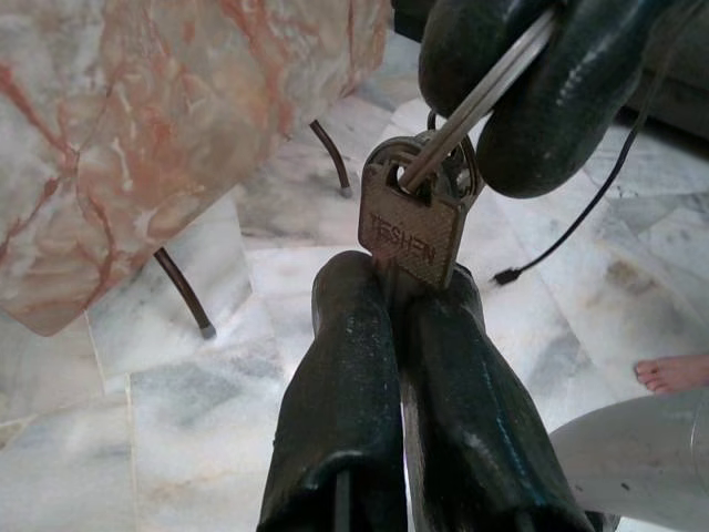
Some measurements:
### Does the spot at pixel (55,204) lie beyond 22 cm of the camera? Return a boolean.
True

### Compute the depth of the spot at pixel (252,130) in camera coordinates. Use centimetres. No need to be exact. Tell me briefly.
Roughly 72 cm.

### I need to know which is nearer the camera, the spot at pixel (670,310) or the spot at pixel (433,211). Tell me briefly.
The spot at pixel (433,211), by the look of it.

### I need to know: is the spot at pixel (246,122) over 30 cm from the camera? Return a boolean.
True

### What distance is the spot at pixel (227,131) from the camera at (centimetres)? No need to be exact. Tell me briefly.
It's about 67 cm away.

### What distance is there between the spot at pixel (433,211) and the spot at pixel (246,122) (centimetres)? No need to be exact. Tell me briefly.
They're about 69 cm apart.

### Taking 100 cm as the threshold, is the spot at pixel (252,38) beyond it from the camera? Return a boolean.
False

